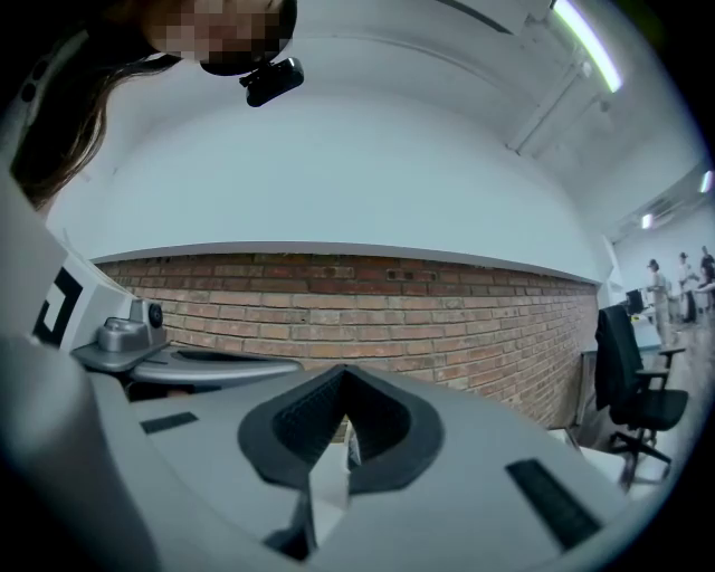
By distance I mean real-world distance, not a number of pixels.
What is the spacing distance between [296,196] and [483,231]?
0.773 m

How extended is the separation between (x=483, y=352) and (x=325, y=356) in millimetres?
676

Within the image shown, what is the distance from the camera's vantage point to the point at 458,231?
58.5 centimetres

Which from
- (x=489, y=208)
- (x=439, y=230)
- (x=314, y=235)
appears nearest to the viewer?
(x=314, y=235)

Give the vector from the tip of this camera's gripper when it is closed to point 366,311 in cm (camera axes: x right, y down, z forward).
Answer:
(6.4, 4.3, 50.3)

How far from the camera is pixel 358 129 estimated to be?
27.61 inches

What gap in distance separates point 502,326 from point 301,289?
937 millimetres

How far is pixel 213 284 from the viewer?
569mm

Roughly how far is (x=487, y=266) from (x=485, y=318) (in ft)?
0.812

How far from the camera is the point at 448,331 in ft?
2.028

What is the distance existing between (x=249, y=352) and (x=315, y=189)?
0.632 meters

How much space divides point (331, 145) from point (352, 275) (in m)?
0.605

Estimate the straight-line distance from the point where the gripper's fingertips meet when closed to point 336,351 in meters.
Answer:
0.489

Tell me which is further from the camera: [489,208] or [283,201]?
[489,208]

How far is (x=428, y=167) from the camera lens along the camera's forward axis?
676 millimetres

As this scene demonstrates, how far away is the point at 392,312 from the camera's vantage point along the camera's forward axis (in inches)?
24.29

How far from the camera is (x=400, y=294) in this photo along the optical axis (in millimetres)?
638

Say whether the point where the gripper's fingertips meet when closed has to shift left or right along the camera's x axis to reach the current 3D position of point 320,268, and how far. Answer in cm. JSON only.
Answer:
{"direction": "left", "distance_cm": 11.1}

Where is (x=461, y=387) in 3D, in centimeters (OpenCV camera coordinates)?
(45.6, 42.1, 56.0)

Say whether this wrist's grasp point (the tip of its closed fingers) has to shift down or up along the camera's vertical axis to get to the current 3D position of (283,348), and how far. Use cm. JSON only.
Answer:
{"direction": "down", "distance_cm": 16.6}

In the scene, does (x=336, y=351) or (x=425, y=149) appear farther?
(x=425, y=149)

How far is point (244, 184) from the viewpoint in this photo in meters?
0.536

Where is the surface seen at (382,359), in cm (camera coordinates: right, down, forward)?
(11.1, 26.5, 56.8)

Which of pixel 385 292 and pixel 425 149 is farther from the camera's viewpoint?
pixel 425 149

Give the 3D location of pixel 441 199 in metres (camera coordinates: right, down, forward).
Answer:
(0.384, -0.363, 0.622)

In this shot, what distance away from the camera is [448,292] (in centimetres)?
66.3

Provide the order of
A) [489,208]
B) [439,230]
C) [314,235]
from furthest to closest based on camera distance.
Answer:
[489,208], [439,230], [314,235]
